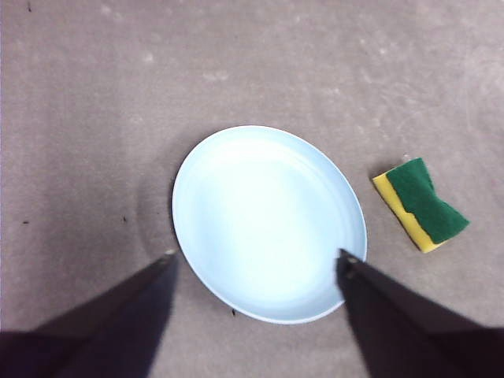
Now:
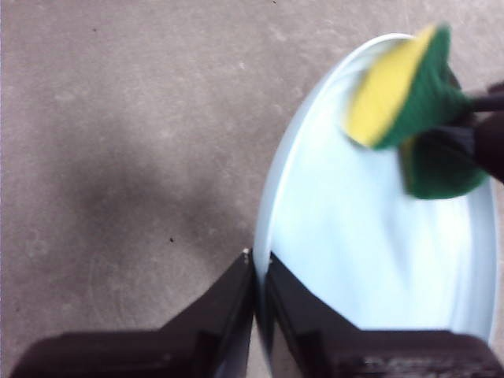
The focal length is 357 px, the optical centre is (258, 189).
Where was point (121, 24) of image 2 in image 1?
[255, 39]
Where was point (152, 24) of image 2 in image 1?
[276, 44]
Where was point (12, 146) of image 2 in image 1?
[170, 99]
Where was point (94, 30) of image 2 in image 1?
[235, 37]
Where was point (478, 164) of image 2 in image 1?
out of view
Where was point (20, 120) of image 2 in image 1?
[178, 83]
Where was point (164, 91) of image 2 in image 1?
[279, 93]
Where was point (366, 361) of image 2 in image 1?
on the gripper
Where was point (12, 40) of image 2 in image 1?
[178, 27]
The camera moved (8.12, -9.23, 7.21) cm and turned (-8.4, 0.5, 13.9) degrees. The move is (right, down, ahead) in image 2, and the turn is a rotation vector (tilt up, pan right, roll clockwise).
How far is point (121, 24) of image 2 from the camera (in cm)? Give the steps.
Match in image 1: (255, 39)
Lens distortion: small
With the camera's turn undone = (255, 39) rotated by (8.4, -0.5, -13.9) degrees = (206, -21)
Disparity in x = 206 - 121 = 85 px
Pixels from centre = 206 - 258 = -52 px
Depth = (focal length × move right - pixels from centre × move ahead) / disparity = (357 × 8.12 - (-52) × 7.21) / 85 = (2898.84 - (-374.92)) / 85 = 3273.76 / 85 = 38.5 cm
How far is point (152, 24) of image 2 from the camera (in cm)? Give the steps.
Match in image 1: (276, 44)
Lens distortion: small
With the camera's turn undone = (276, 44) rotated by (8.4, -0.5, -13.9) degrees = (229, -21)
Disparity in x = 229 - 152 = 77 px
Pixels from centre = 229 - 258 = -29 px
Depth = (focal length × move right - pixels from centre × move ahead) / disparity = (357 × 8.12 - (-29) × 7.21) / 77 = (2898.84 - (-209.09)) / 77 = 3107.93 / 77 = 40.4 cm
